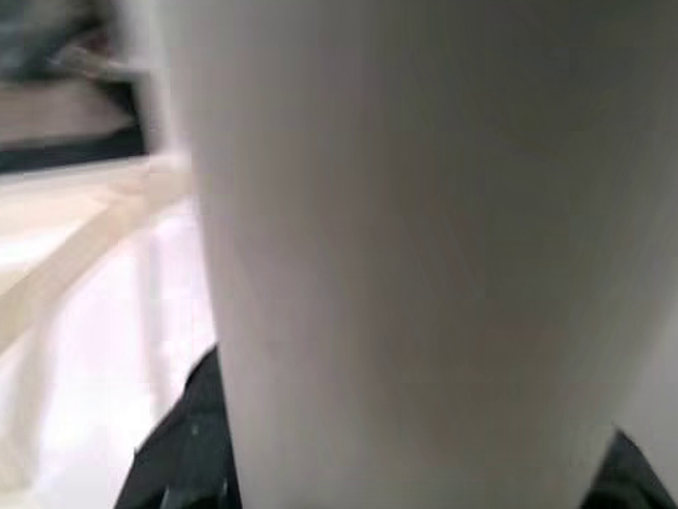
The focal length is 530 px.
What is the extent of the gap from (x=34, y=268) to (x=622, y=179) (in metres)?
0.421

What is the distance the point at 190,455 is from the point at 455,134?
47 millimetres

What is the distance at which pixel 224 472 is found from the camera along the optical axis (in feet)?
0.195

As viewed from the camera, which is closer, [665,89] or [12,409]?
[665,89]

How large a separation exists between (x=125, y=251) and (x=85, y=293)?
0.165ft

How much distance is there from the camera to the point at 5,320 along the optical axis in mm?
346

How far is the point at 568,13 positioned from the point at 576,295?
2.4cm

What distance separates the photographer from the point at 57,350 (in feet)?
1.078

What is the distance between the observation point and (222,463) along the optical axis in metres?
0.061

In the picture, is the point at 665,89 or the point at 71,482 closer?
the point at 665,89

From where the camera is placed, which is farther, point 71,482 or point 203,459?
point 71,482

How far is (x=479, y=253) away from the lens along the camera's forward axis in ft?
0.154

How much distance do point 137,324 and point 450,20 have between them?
0.334 m

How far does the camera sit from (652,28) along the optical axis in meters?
0.042

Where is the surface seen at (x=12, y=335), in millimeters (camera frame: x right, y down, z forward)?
(-212, 52, 334)

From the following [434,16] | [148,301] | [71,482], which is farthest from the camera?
[148,301]

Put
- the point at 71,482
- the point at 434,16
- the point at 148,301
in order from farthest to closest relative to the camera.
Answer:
1. the point at 148,301
2. the point at 71,482
3. the point at 434,16

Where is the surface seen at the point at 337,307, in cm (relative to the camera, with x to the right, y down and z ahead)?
(0.0, 0.5, 5.2)

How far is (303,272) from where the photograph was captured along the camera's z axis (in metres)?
0.052

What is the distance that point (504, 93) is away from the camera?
0.043 meters

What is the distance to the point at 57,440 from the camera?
269 millimetres

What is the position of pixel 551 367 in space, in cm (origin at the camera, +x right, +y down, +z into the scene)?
(2.1, 1.1, 5.2)
